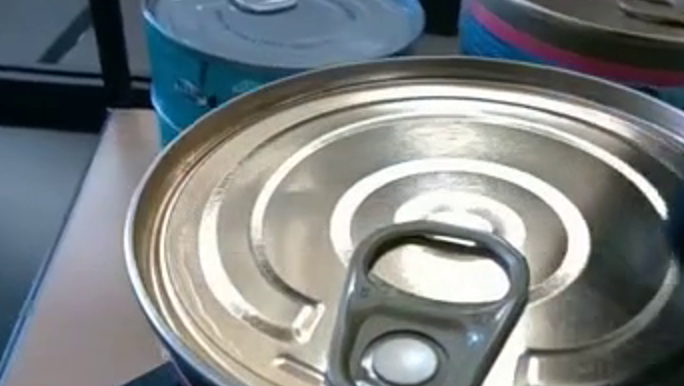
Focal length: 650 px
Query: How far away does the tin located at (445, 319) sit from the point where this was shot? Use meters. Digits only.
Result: 0.073
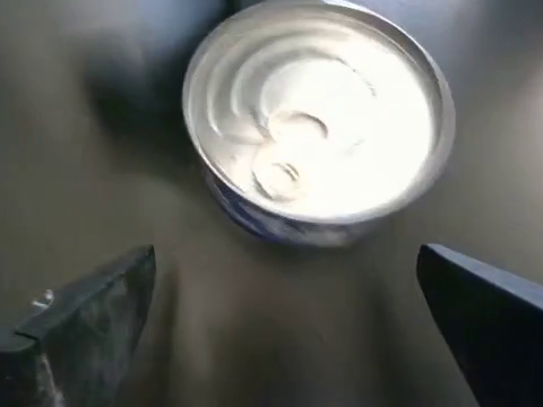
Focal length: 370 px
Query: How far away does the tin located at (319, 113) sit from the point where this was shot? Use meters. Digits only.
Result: 0.107
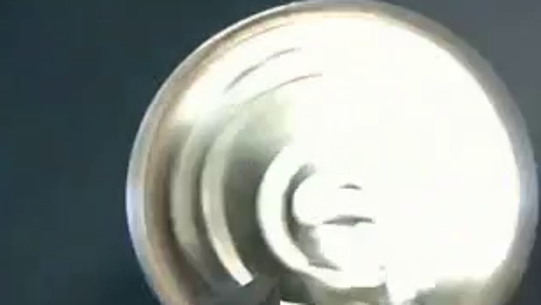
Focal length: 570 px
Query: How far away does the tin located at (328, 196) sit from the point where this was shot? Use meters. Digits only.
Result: 0.124
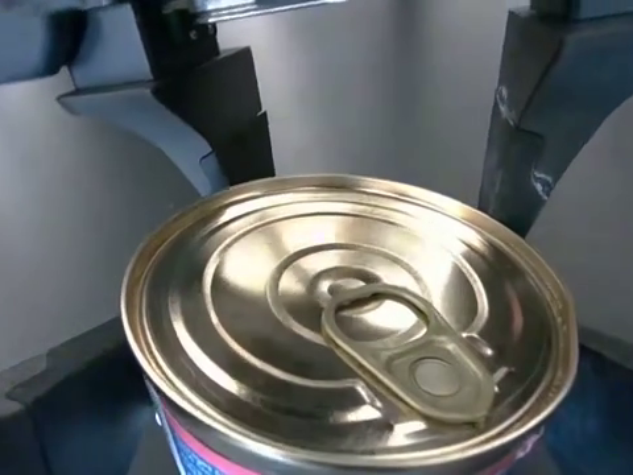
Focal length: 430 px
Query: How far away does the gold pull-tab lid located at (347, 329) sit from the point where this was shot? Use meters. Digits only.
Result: 0.080
